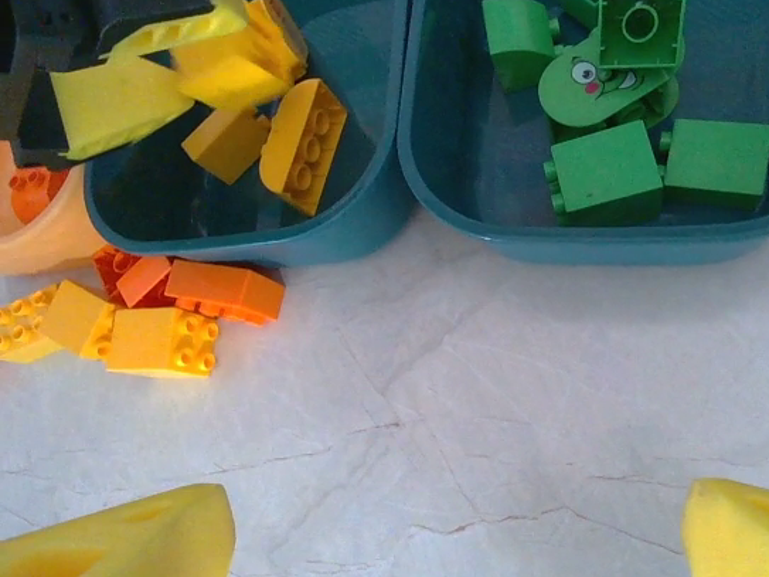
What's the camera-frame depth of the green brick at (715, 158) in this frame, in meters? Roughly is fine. Close to 0.23 m.
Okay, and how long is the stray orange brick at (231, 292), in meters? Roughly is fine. Looks like 0.06 m.
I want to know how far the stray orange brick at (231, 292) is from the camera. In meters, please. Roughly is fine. About 0.27 m.
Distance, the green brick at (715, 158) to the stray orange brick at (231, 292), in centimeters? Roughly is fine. approx 22 cm
